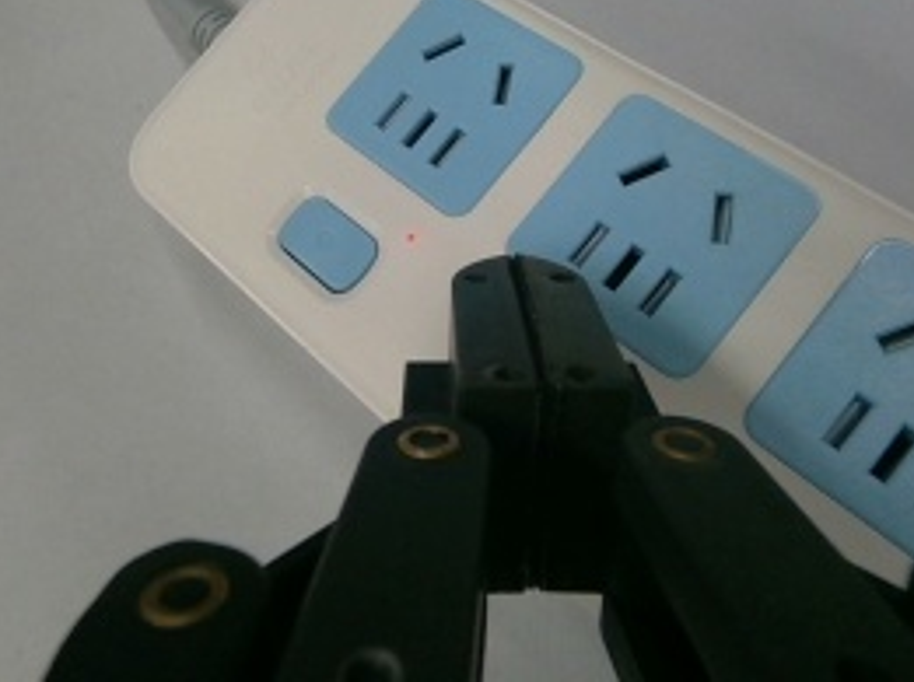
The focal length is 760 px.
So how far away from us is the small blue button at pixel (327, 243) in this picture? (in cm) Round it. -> ~13 cm.
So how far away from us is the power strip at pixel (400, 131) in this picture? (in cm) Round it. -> ~13 cm.
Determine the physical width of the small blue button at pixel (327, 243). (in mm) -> ~11 mm.
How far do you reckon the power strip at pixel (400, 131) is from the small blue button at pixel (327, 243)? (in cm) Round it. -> ~2 cm.
